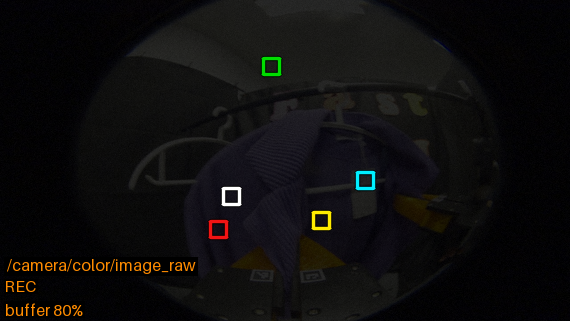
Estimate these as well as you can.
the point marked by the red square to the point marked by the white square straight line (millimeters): 52
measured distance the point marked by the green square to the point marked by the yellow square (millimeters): 2919
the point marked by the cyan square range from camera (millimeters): 195
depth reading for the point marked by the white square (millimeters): 144
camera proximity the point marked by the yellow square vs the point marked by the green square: point marked by the yellow square
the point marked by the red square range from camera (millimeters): 136
